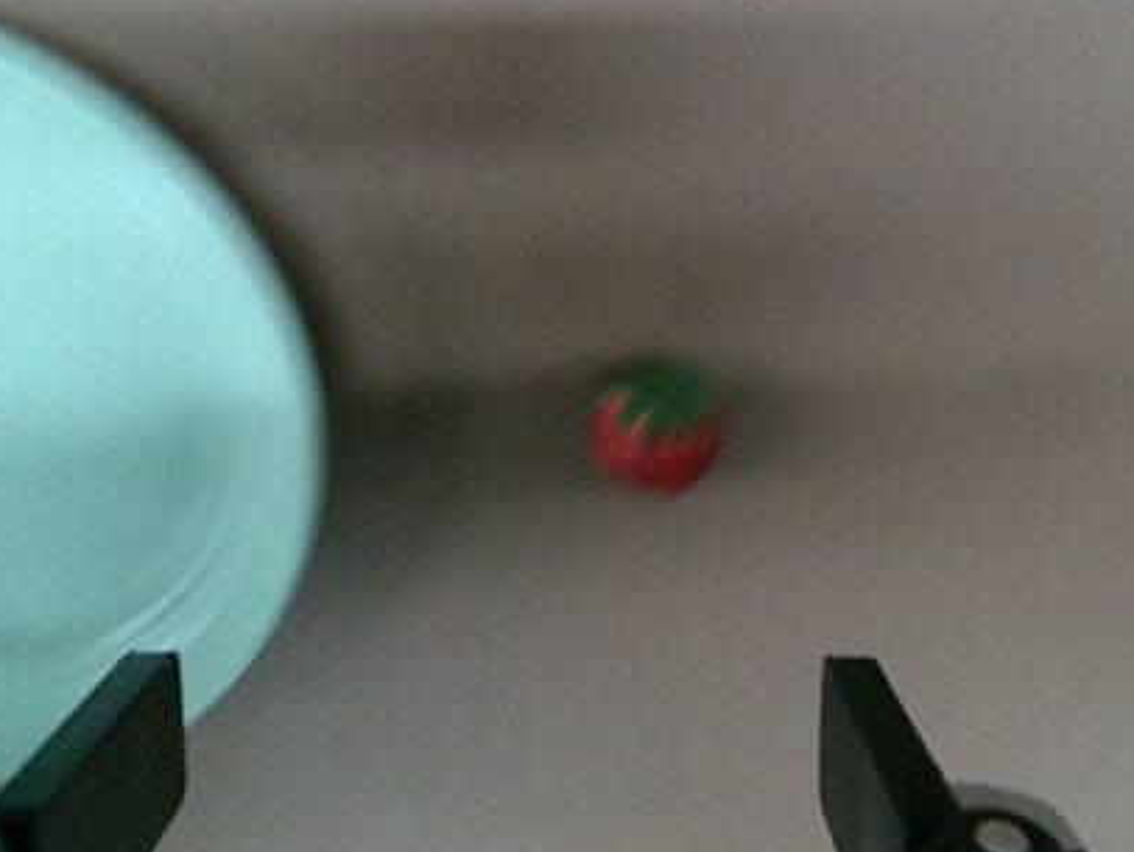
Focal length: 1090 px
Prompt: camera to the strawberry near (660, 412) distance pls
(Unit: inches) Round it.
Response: 10

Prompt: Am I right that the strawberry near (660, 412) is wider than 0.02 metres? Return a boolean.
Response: True

